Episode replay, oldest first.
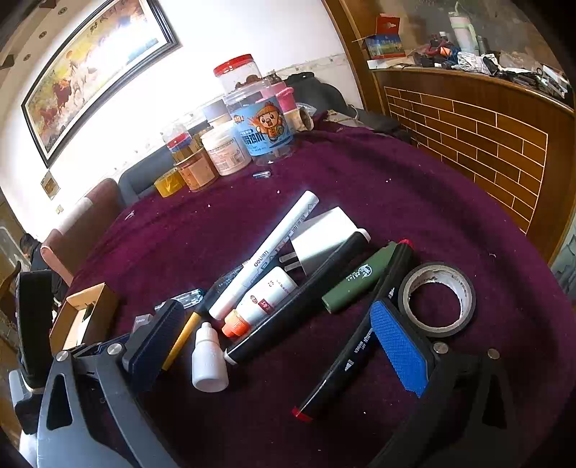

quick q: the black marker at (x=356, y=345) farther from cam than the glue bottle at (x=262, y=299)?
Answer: No
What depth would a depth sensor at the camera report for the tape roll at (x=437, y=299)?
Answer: 12.4 centimetres
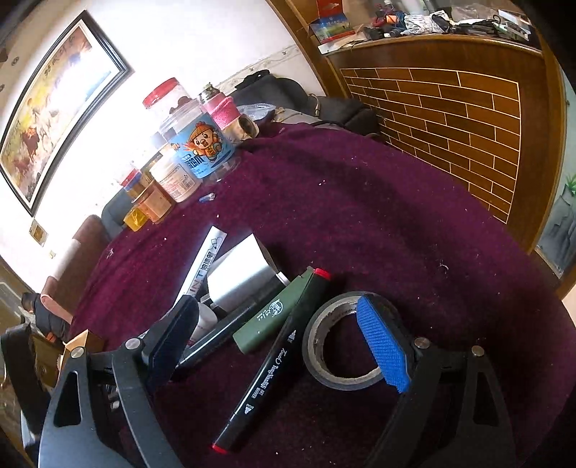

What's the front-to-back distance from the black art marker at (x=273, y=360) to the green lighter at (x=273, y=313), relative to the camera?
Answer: 3.0 centimetres
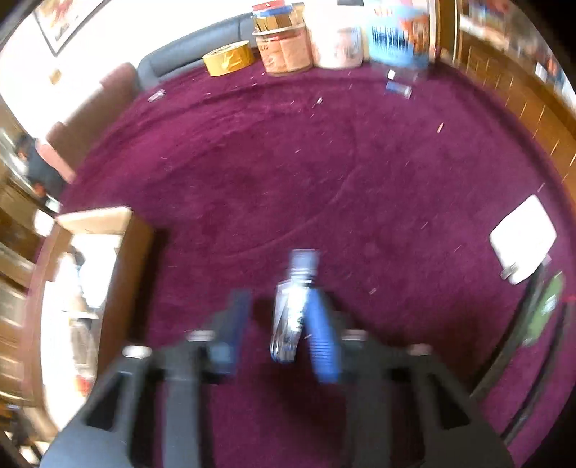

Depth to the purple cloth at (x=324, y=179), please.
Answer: 16.3 centimetres
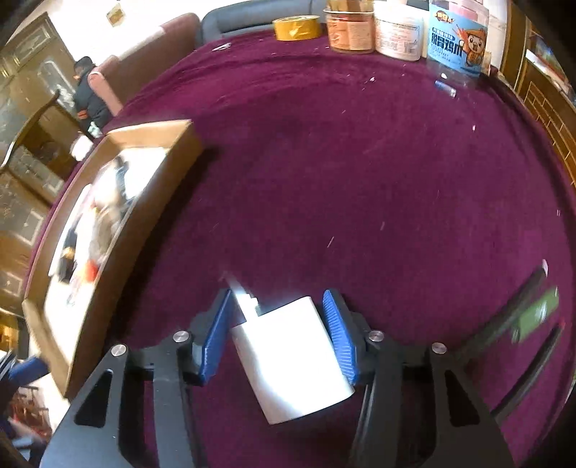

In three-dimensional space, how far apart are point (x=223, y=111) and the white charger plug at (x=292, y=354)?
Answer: 25.8 centimetres
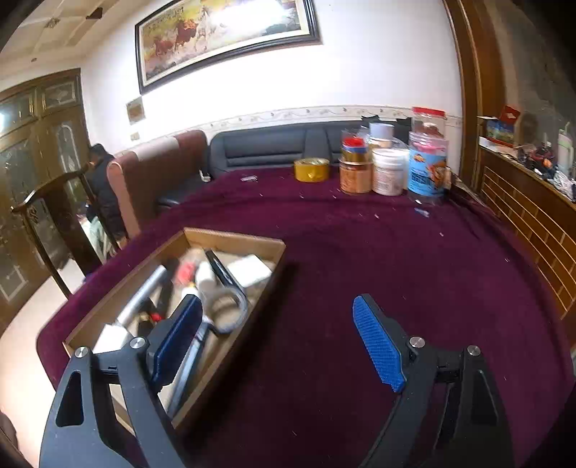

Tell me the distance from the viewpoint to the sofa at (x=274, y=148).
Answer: 150.3 centimetres
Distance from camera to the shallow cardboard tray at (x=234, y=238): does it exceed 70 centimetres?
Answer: No
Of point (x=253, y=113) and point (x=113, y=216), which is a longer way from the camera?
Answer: Point (x=253, y=113)
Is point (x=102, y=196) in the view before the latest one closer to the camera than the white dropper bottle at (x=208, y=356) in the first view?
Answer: No
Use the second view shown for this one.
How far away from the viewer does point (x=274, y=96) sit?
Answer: 122.3 centimetres
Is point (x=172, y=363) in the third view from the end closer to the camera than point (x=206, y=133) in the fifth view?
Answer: Yes
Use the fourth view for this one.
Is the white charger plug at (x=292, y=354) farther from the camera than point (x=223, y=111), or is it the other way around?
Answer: Point (x=223, y=111)
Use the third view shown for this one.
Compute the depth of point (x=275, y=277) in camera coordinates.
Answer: 13.6 centimetres
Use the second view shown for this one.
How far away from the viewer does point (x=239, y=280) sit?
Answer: 16.5 centimetres
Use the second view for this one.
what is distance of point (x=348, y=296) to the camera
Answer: 12.3 centimetres
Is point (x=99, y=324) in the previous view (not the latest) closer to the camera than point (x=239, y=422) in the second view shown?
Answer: No
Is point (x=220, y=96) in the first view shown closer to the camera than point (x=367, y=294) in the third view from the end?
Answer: No
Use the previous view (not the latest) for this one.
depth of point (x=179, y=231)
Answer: 16.7 centimetres
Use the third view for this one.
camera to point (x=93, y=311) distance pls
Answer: 14.6 centimetres
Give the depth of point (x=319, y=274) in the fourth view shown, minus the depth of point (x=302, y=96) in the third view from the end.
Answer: -10.2 centimetres
